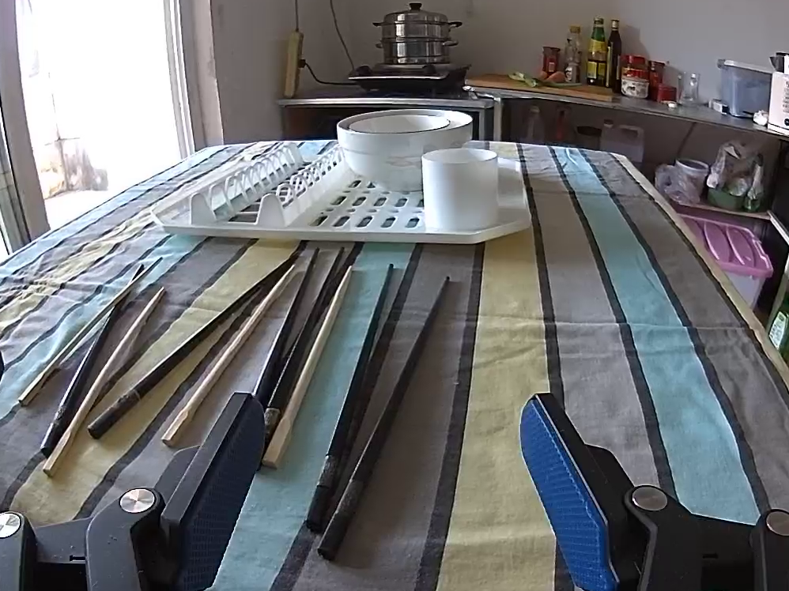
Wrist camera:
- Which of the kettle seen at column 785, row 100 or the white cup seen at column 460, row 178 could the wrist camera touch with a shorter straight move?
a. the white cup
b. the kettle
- a
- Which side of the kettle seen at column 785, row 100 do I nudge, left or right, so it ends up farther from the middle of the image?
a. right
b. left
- b
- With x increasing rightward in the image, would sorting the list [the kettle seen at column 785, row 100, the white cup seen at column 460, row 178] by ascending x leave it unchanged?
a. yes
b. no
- b
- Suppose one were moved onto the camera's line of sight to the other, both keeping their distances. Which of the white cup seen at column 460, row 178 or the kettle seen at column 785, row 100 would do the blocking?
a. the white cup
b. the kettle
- a
